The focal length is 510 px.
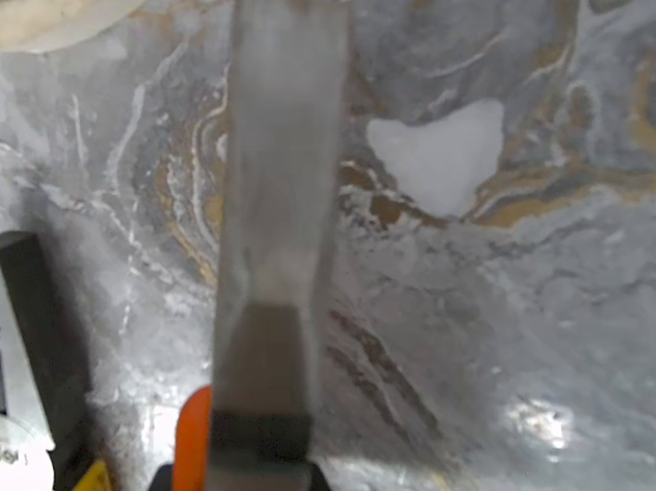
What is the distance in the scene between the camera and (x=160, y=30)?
0.085 meters

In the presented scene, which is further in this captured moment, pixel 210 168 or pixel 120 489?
pixel 120 489

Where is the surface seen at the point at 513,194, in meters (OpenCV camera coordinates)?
(0.029, -0.008, 0.089)

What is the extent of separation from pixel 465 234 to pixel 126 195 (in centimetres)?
6.3

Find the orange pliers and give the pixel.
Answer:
[279,170]

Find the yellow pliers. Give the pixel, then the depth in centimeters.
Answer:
[3, 383], 9.2 centimeters

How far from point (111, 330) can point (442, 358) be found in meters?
0.067

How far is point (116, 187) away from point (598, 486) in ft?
0.334

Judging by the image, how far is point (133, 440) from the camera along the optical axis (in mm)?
111

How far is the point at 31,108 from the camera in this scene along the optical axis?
91 millimetres

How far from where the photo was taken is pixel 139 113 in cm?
8.9

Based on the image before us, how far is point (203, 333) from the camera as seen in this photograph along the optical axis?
0.332 ft

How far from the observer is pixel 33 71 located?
3.49 inches

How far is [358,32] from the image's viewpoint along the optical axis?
0.272ft

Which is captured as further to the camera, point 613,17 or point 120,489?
point 120,489

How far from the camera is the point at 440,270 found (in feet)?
0.306

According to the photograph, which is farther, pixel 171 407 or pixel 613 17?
pixel 171 407

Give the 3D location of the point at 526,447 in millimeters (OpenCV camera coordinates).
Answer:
(34, 33, 101)
